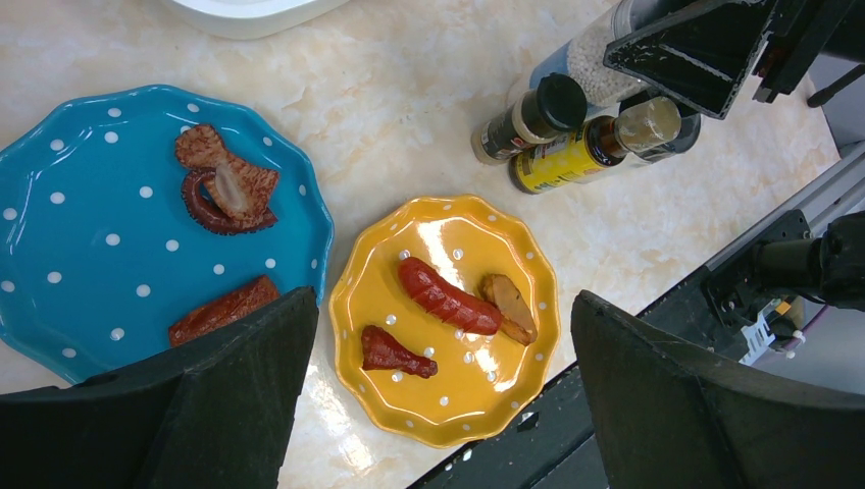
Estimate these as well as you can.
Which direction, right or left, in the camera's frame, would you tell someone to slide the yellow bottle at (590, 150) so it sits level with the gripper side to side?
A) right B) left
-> B
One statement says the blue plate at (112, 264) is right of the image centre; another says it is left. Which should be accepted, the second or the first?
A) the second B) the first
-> A
